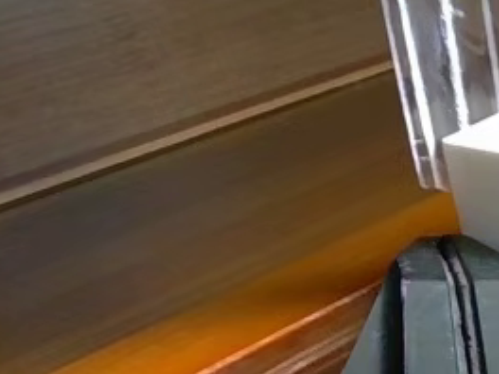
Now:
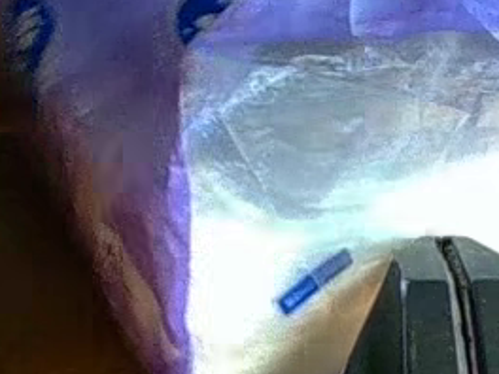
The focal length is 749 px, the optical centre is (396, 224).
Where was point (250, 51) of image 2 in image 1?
out of view
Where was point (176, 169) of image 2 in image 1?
out of view
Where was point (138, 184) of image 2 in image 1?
out of view
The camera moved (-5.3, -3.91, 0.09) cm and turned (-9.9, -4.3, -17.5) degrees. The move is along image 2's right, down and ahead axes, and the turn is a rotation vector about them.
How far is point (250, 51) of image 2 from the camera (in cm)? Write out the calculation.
Match in image 1: out of view, so can't triangulate
Depth ≈ 9.4 cm
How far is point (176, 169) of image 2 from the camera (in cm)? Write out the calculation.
Match in image 1: out of view, so can't triangulate
Depth ≈ 9.4 cm
